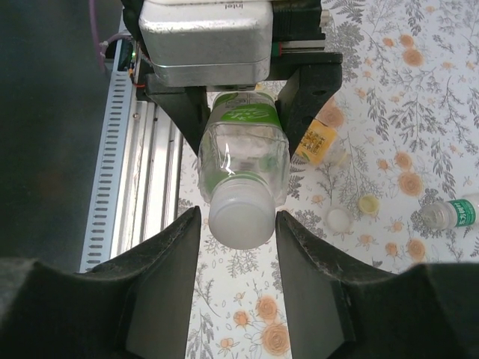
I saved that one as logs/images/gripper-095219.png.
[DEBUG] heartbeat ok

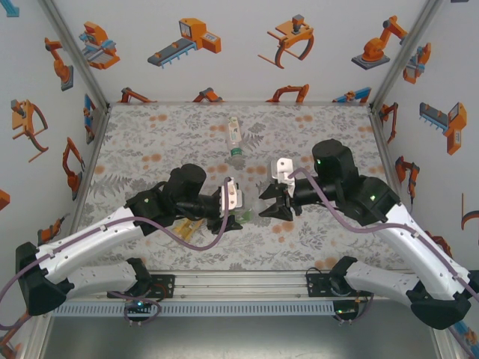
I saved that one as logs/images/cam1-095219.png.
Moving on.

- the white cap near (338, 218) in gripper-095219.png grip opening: 1.7 inches
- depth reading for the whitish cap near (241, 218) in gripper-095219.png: 5.5 inches
